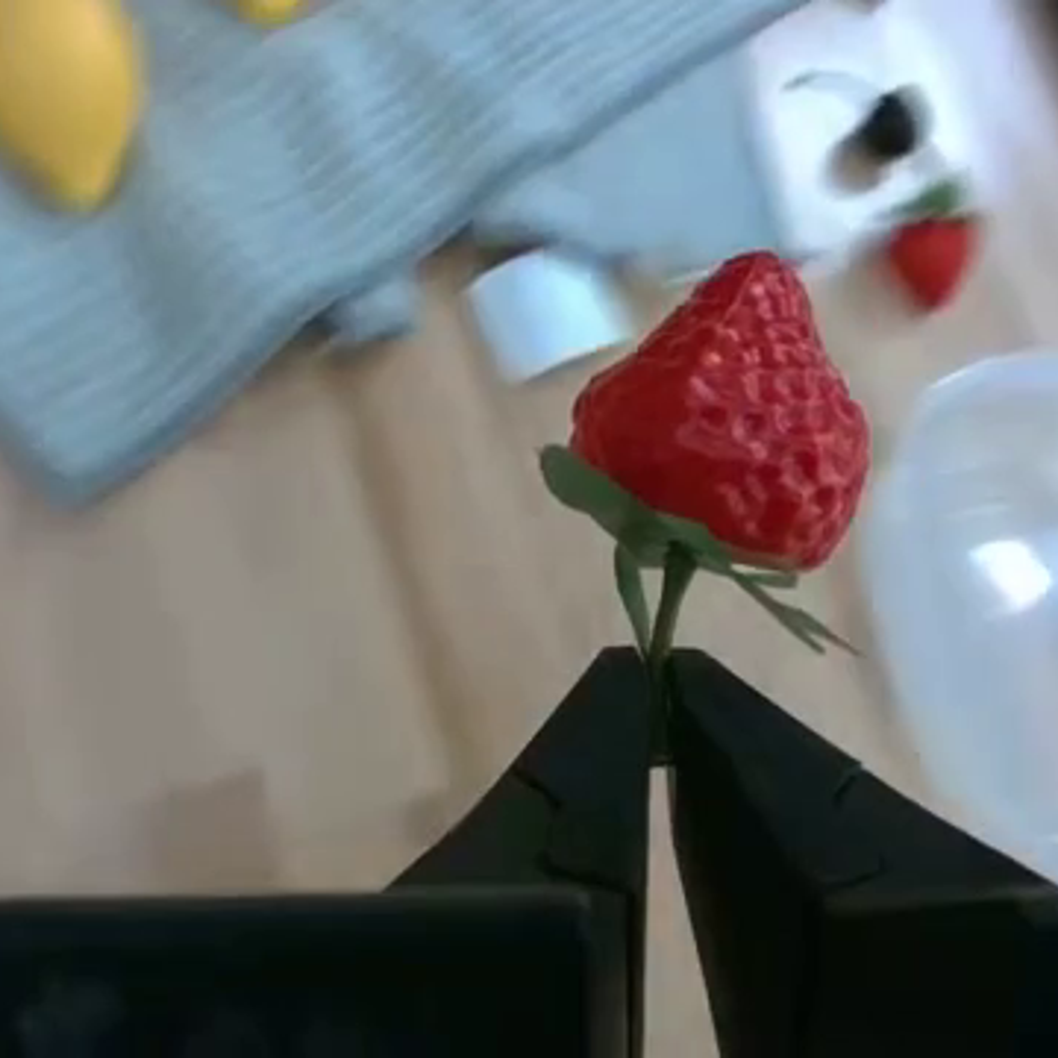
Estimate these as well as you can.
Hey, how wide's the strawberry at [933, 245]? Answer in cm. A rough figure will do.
I'd say 3 cm.
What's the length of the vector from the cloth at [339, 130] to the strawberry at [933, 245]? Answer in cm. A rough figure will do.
Roughly 21 cm in a straight line.
